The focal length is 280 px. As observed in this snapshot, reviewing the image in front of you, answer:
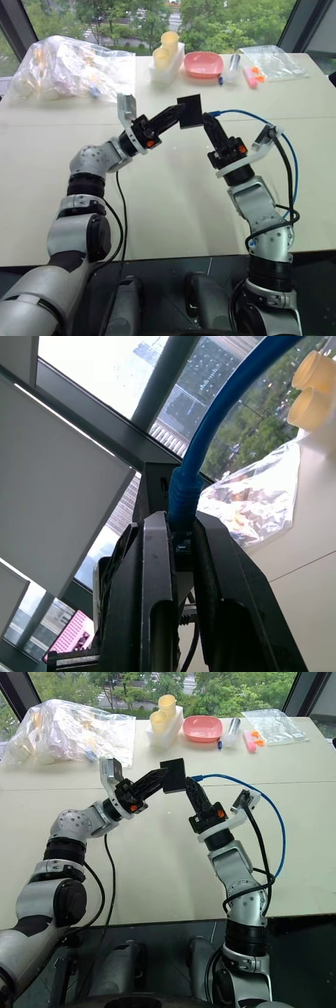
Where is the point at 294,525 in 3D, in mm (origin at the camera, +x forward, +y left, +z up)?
(444, -201, -35)

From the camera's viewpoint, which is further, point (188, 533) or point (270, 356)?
point (188, 533)

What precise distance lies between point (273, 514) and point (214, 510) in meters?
0.111

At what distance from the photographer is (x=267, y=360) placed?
2.42 inches

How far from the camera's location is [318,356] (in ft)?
1.360

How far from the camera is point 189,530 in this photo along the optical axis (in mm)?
89

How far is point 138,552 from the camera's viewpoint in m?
0.073

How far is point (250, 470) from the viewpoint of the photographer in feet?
1.939

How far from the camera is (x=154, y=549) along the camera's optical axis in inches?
2.80

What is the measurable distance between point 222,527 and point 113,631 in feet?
0.136

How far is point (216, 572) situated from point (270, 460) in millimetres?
562

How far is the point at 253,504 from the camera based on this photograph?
1.749ft

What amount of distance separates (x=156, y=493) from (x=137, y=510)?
0.034 meters

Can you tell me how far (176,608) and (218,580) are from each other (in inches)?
0.45

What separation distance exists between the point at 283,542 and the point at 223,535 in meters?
0.403

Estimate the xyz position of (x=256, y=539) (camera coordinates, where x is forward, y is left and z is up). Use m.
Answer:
(0.495, -0.157, -0.064)

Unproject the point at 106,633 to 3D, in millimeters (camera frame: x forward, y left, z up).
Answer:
(60, 13, -28)

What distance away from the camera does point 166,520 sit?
0.090m

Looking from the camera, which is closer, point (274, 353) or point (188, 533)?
point (274, 353)

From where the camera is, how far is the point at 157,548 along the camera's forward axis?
0.072m

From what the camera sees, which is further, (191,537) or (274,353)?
(191,537)
